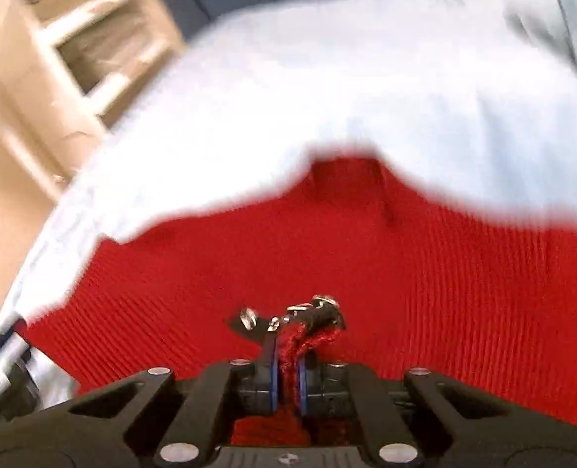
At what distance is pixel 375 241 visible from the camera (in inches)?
10.98

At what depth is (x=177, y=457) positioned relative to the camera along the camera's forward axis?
0.053 m

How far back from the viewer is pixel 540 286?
21.2 centimetres

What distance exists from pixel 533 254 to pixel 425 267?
0.082m

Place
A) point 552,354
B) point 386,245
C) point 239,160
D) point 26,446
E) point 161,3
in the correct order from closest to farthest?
point 26,446
point 552,354
point 386,245
point 239,160
point 161,3

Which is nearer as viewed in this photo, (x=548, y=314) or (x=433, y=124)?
(x=548, y=314)

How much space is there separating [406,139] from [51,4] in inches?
38.89

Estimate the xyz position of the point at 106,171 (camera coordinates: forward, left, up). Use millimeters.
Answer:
(587, 314, 112)

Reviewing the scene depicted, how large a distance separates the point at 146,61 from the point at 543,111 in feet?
3.473

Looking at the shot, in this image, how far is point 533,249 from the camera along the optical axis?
0.226 meters

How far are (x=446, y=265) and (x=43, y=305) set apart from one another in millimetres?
476

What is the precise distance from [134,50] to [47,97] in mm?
332

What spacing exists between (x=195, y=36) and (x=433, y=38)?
838mm

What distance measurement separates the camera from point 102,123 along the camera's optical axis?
86.5cm

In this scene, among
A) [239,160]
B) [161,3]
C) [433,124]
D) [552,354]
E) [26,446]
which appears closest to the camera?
[26,446]

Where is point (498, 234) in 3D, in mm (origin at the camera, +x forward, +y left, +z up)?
(247, -156, 2)

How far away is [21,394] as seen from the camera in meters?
0.232

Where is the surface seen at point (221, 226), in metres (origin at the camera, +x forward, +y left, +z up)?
(0.352, 0.064, 0.007)

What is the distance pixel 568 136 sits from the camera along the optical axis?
0.335 meters

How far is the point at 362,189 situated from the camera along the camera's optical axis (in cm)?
31.5

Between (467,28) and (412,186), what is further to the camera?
(467,28)

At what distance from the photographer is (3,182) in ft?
2.584

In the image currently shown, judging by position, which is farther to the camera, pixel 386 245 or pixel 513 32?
pixel 513 32
